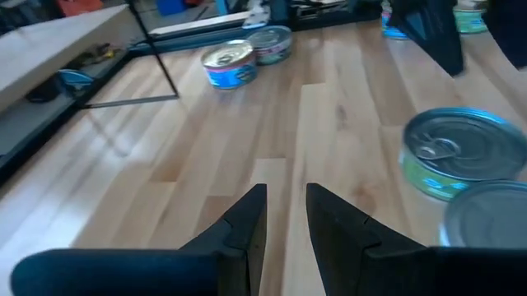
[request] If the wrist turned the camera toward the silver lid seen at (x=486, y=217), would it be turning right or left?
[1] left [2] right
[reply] 2
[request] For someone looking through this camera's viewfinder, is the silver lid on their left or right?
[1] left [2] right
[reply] 2
